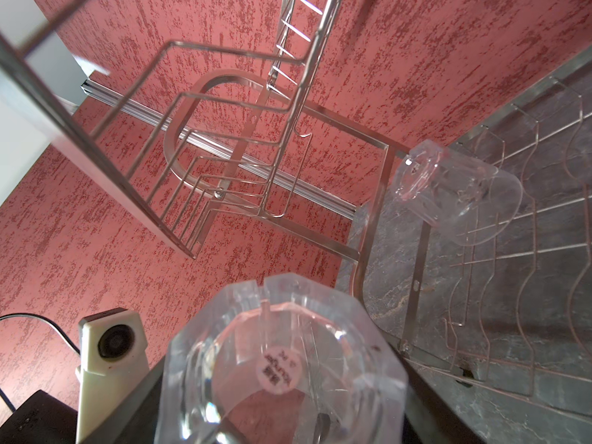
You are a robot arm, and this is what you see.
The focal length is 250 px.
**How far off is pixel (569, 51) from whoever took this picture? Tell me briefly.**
Estimated at 334 mm.

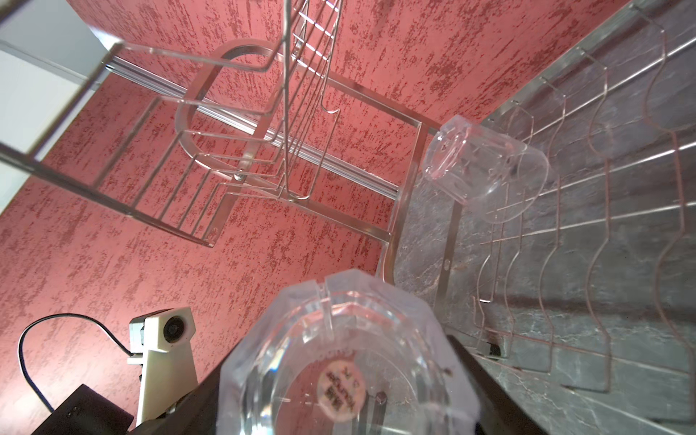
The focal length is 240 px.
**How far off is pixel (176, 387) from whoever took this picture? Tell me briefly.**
Estimated at 234 mm.

